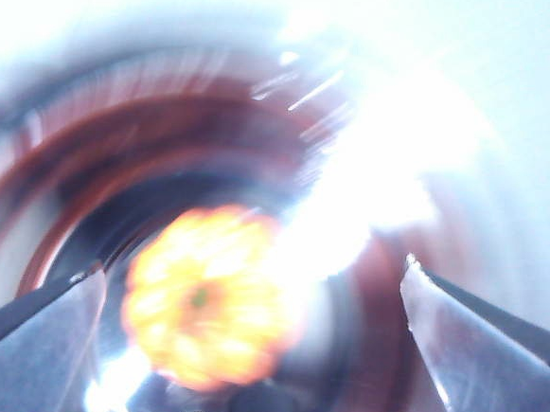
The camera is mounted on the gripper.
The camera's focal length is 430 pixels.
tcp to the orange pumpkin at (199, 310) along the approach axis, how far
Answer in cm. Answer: approximately 3.3cm
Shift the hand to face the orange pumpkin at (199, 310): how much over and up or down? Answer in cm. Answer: left 2.3cm, down 3.9cm
